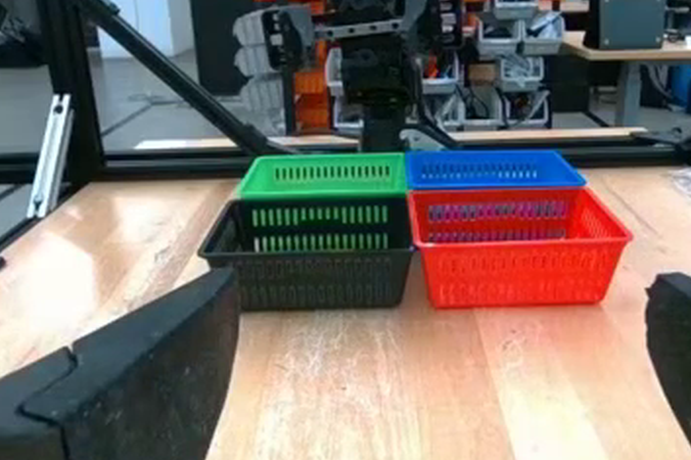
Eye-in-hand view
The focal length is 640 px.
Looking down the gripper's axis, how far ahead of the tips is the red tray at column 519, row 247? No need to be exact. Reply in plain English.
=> Looking down the gripper's axis, the fingertips are behind the red tray at column 519, row 247 by 0.29 m.
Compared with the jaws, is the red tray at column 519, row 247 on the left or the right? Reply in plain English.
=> Relative to the gripper, the red tray at column 519, row 247 is on the right.
